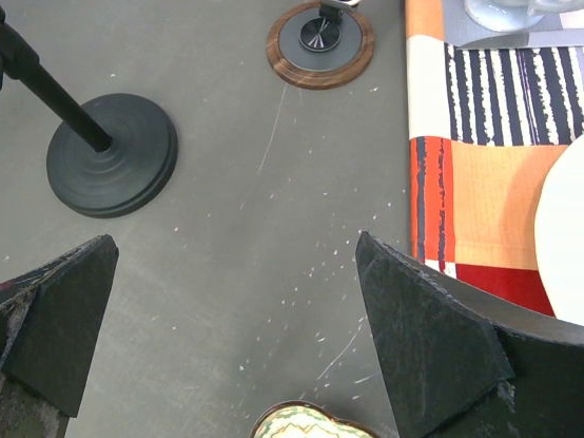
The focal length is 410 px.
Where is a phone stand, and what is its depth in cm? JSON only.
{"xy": [320, 42], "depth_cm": 35.3}
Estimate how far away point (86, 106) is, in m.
0.358
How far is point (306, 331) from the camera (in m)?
0.280
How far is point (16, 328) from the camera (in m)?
0.084
